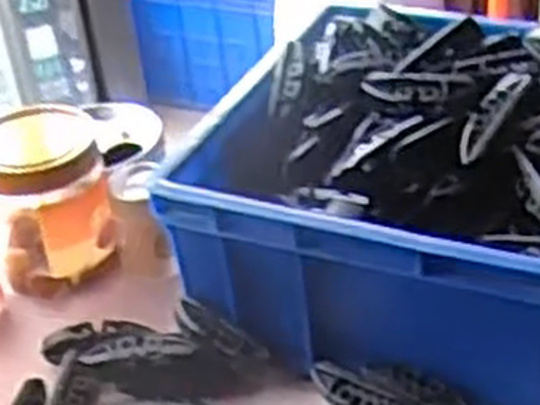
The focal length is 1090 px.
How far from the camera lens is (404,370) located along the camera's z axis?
0.628 meters

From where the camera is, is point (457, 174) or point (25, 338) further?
point (25, 338)

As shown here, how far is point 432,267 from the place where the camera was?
0.573 m

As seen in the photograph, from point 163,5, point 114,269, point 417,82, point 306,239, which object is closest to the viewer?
point 306,239

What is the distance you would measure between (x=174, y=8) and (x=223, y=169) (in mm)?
1874

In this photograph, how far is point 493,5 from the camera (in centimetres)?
214.2

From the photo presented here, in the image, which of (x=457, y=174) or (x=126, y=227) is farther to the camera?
(x=126, y=227)

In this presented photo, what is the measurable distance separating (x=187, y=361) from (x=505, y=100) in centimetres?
24.8

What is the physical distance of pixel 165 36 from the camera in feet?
8.287

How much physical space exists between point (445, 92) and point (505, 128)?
2.05 inches

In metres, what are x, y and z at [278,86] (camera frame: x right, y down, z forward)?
(0.005, -0.076, 0.727)

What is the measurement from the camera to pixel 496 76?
695 millimetres

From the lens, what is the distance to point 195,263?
655 mm

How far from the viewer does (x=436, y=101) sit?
687mm

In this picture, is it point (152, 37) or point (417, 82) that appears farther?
point (152, 37)

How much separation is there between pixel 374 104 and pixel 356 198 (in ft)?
0.330

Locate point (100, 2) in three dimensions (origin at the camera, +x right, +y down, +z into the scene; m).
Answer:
(-0.173, -0.204, 1.129)

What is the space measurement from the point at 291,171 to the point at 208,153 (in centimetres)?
5.2

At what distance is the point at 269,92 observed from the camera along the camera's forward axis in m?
0.725

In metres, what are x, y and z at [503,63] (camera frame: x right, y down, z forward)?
(0.150, -0.090, 0.708)

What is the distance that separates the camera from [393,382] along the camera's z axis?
2.052 ft

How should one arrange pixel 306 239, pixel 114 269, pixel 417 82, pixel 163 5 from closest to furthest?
pixel 306 239, pixel 417 82, pixel 114 269, pixel 163 5

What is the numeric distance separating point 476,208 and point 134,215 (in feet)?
0.778
